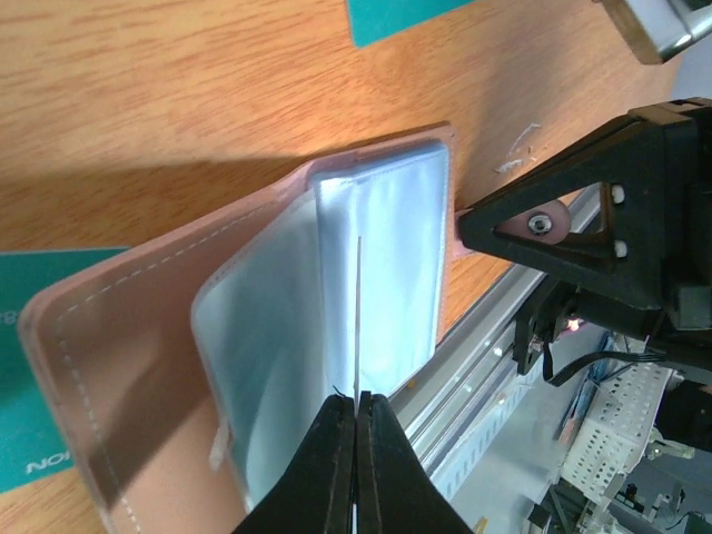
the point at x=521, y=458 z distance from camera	18.6 in
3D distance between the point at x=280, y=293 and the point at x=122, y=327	1.7 in
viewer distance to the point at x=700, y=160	5.4 in
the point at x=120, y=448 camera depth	4.0 in
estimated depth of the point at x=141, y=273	3.7 in
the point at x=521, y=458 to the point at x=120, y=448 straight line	18.7 in
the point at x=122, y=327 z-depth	3.7 in
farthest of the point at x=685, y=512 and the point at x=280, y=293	the point at x=685, y=512
